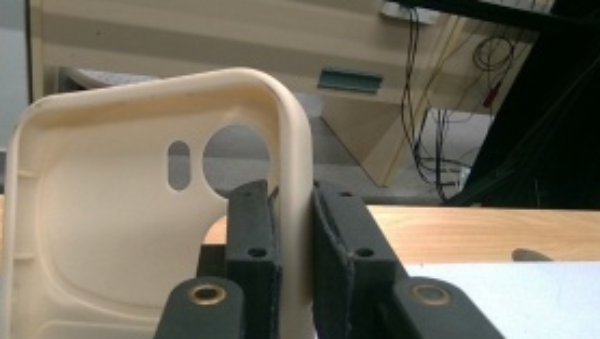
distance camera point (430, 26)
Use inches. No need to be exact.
58
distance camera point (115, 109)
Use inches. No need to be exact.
5
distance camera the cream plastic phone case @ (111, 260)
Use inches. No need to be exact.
4
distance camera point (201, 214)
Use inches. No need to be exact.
5
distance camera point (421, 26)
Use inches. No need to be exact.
58
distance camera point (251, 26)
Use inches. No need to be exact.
51
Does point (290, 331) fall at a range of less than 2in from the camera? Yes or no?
no
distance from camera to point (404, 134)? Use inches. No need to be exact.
67
